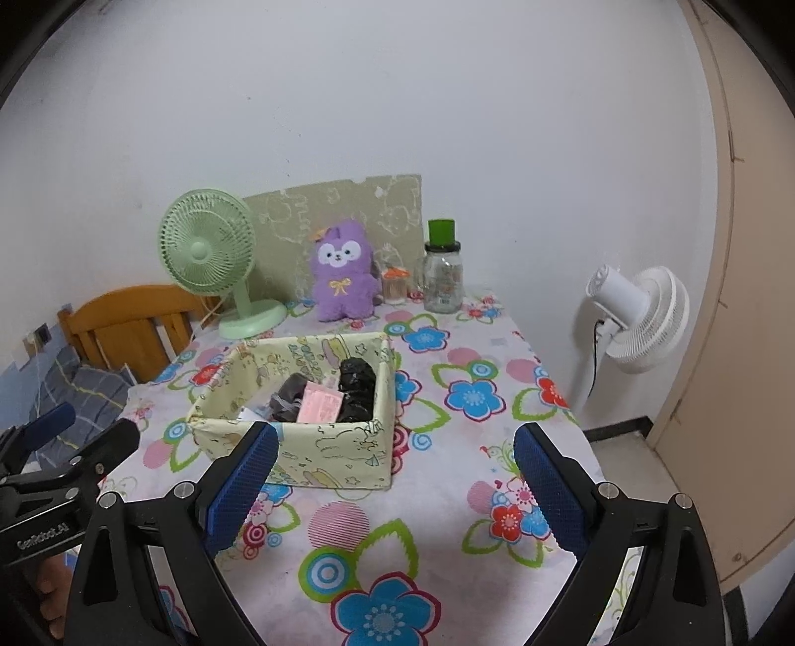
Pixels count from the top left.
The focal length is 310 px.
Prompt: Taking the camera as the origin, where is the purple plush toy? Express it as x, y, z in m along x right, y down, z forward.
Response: (-0.103, -0.100, 0.603)

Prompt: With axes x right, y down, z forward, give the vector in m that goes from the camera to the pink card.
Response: (-0.073, 0.062, 0.294)

